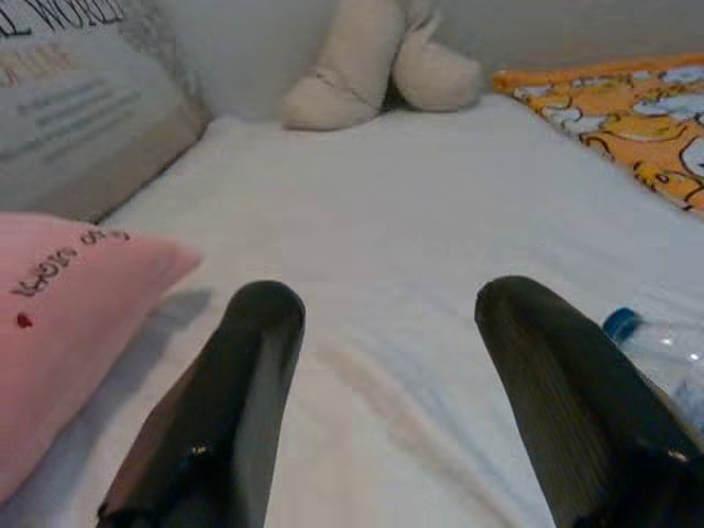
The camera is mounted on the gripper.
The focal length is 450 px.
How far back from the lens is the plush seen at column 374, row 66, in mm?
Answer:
1028 millimeters, roughly.
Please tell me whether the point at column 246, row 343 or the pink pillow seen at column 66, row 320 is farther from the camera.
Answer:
The pink pillow seen at column 66, row 320, by depth.
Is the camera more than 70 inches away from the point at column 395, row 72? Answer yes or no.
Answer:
no
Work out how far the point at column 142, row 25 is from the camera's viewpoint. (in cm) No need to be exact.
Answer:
I'd say 100 centimeters.
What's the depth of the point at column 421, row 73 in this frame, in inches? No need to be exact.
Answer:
The camera is 40 inches from the point at column 421, row 73.
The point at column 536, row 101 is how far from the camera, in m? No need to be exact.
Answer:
That's 1.00 meters.
